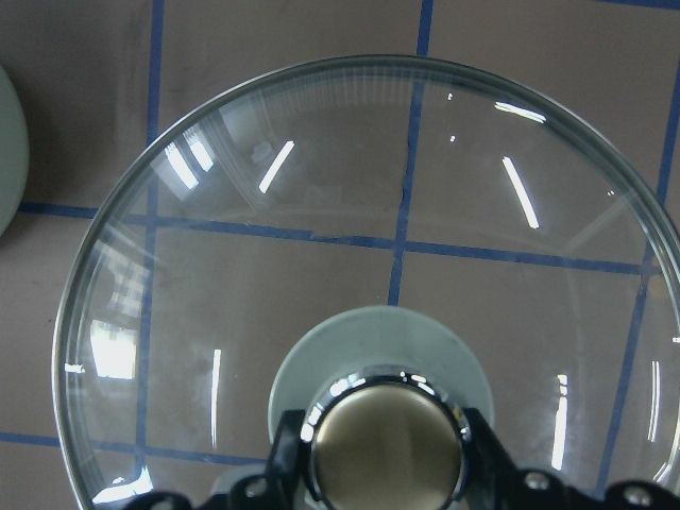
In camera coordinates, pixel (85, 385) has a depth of 191 mm.
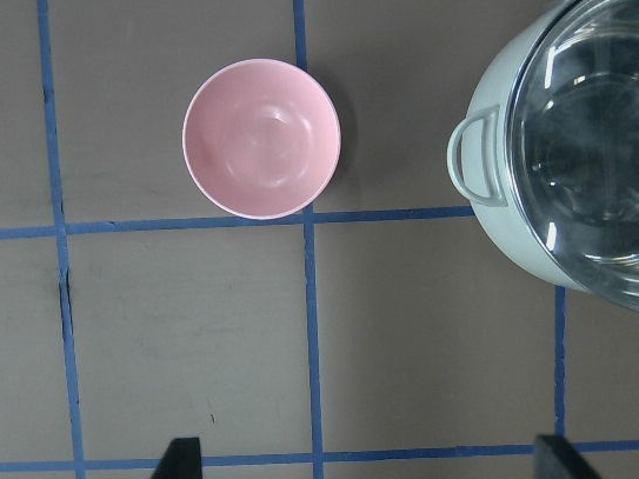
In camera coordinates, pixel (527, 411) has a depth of 527 mm.
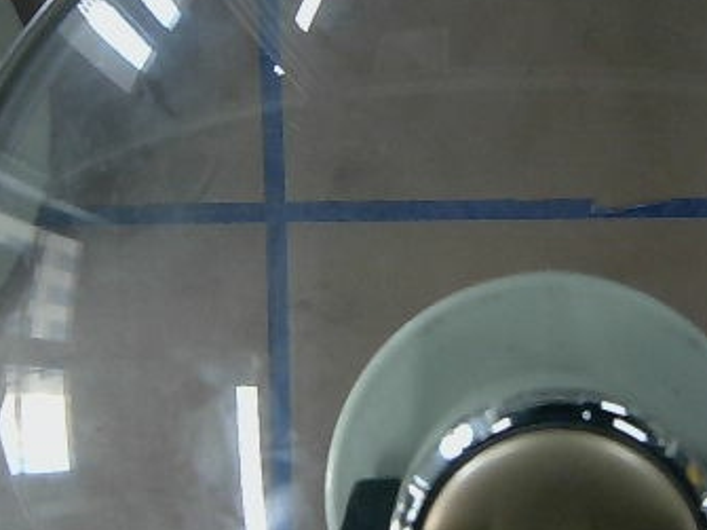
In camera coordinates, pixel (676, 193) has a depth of 448 mm.
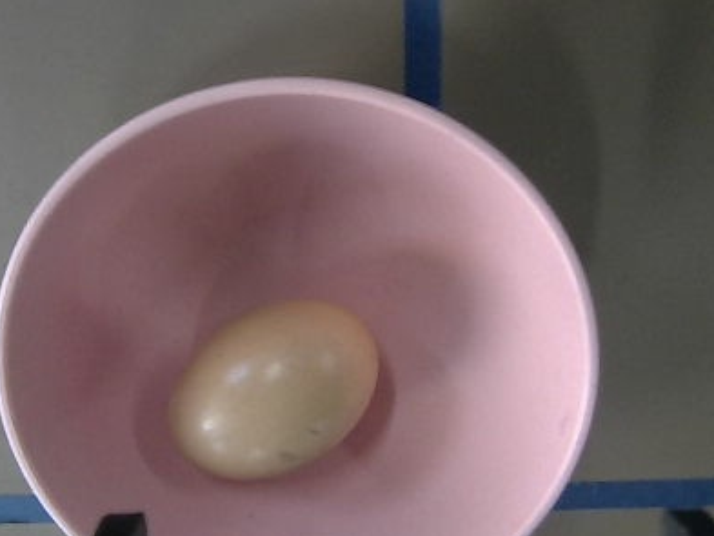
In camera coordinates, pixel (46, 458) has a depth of 199 mm.
